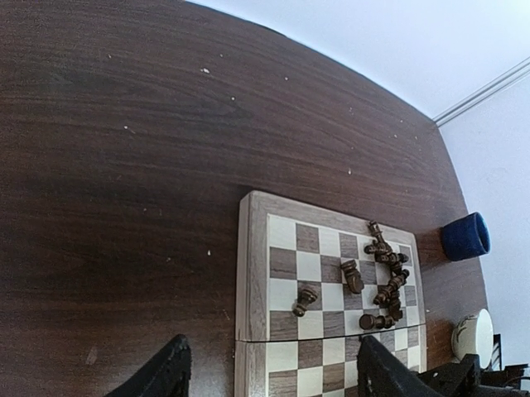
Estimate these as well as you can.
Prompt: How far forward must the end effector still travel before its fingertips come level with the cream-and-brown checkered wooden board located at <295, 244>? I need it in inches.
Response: 6.8 in

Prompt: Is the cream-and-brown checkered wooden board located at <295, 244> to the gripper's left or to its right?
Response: right

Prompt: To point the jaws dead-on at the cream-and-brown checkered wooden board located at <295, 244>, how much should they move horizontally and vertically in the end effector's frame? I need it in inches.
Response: 0.8 in to the right and 2.4 in down

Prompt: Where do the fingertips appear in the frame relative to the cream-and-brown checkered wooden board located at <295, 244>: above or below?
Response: below

